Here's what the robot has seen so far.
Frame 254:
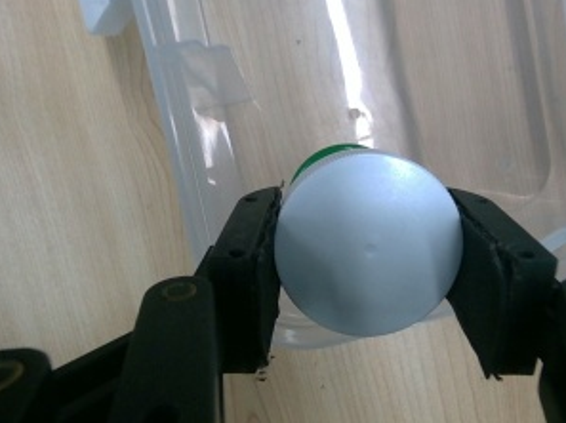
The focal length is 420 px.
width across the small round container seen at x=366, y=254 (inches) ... 1.6
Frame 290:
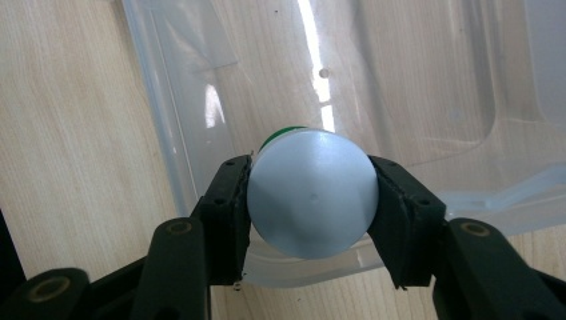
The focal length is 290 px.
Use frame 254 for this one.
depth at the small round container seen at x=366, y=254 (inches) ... 3.4
